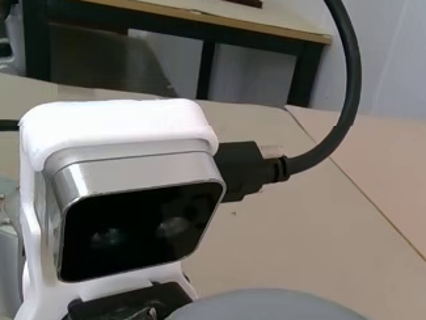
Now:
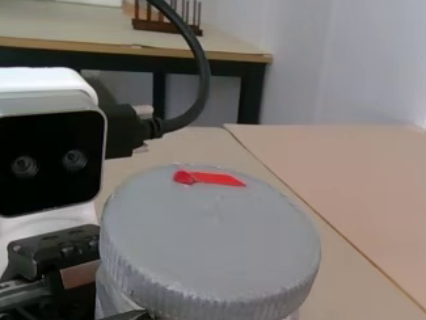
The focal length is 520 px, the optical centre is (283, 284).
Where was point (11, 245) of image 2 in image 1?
moved
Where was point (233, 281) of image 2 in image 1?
moved
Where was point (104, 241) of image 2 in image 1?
moved
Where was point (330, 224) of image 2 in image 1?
[393, 229]
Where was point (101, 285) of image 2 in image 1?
moved
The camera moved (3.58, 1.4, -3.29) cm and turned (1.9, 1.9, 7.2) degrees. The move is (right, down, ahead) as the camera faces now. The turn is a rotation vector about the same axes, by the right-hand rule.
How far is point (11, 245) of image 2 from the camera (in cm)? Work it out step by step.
Same point in image 1: it moved, so can't triangulate
Estimated depth ≈ 18.0 cm
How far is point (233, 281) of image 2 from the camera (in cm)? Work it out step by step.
Same point in image 1: it moved, so can't triangulate
Estimated depth ≈ 10.8 cm
